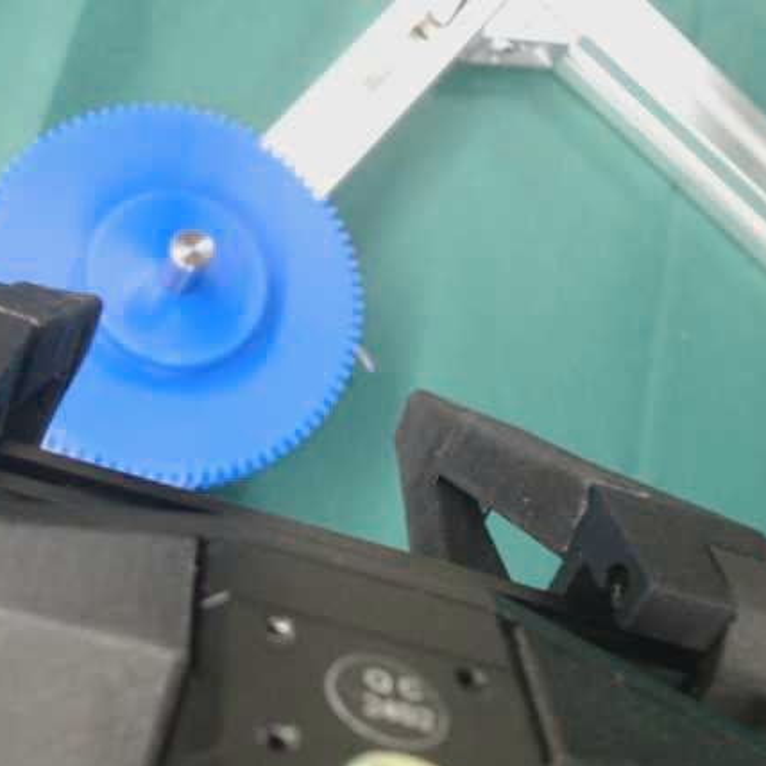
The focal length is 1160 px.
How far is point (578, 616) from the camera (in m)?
0.137
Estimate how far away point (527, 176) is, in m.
0.415
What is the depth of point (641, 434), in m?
0.408
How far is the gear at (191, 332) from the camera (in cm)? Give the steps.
True size ≈ 11.2 cm
Edge pixels: (95, 113), (253, 470)
Size in pixels = √((253 − 95)² + (470 − 113)²) = 390 px
Depth = focal length × true size / size in pixels = 1160 × 11.2 / 390 = 33.3 cm
